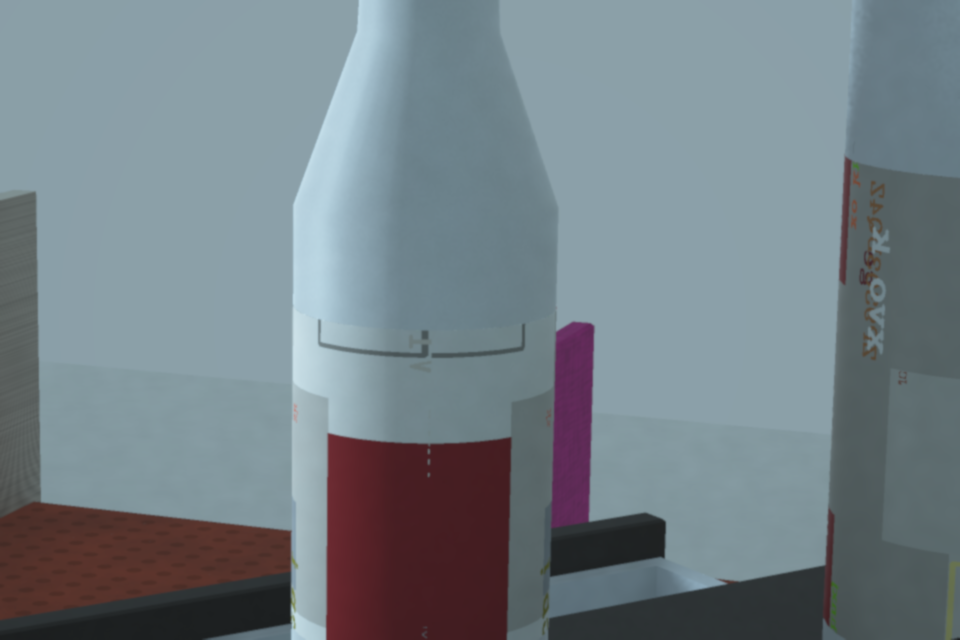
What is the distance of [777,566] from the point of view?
4380 millimetres

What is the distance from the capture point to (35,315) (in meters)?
1.987

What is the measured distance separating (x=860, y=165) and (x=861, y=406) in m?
0.054

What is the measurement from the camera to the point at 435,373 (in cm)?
53.1

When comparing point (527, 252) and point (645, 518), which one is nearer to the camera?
point (527, 252)

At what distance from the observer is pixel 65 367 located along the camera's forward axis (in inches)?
233.63

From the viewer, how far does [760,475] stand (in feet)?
16.480

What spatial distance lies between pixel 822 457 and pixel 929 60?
15.463ft

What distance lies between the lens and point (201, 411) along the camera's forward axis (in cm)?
549.8

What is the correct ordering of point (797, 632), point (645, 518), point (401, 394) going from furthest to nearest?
point (645, 518)
point (797, 632)
point (401, 394)

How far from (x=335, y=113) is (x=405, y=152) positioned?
0.90 inches

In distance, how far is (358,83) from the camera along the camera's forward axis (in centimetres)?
53.7

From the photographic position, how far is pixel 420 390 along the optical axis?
0.532 metres

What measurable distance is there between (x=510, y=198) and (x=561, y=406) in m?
2.319

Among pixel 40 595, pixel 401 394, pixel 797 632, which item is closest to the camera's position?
pixel 401 394

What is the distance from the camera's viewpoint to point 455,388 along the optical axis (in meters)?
0.533

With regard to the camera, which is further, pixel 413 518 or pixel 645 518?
pixel 645 518

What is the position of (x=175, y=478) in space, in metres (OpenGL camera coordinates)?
(-0.611, -0.318, -4.911)

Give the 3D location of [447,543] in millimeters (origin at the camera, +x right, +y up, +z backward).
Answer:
(-7, -49, -539)

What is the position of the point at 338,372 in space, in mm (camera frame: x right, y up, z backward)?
(-31, -12, -537)

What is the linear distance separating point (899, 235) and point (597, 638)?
19.6 cm

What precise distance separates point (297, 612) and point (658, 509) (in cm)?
421.4

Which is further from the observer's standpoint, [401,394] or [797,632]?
[797,632]
